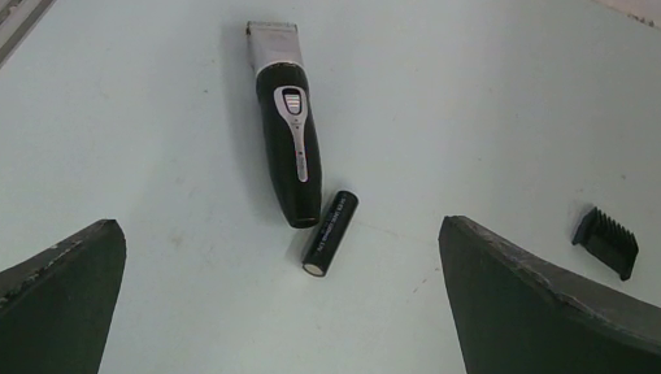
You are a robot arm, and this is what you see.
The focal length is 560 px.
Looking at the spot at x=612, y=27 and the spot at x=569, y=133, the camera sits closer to the spot at x=569, y=133.
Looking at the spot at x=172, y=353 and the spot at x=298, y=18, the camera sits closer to the spot at x=172, y=353.
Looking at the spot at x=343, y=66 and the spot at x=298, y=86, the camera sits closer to the spot at x=298, y=86.
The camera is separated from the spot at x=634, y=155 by 56 centimetres.
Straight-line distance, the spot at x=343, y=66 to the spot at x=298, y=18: 6 centimetres.
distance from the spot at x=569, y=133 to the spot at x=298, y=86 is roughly 28 centimetres
